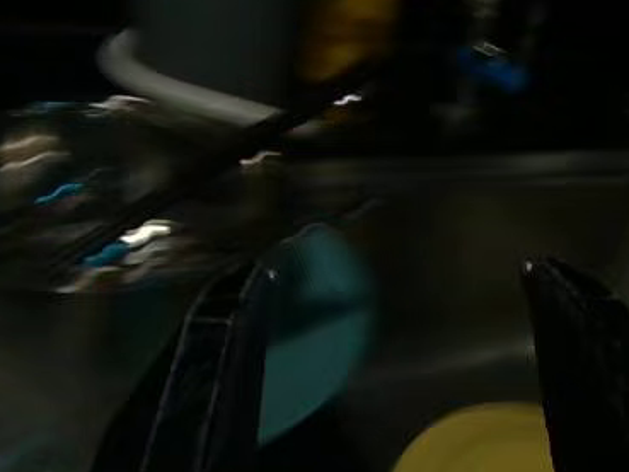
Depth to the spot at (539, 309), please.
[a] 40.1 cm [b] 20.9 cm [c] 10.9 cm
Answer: [c] 10.9 cm
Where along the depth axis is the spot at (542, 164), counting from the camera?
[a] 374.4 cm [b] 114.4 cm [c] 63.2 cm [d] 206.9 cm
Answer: [c] 63.2 cm
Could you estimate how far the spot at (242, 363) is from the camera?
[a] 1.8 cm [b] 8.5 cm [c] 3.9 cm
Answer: [b] 8.5 cm
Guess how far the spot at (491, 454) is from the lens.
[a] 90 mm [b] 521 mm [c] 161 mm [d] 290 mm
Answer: [b] 521 mm
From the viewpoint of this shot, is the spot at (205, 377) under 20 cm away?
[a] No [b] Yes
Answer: [b] Yes
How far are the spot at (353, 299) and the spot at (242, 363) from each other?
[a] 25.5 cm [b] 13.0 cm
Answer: [a] 25.5 cm
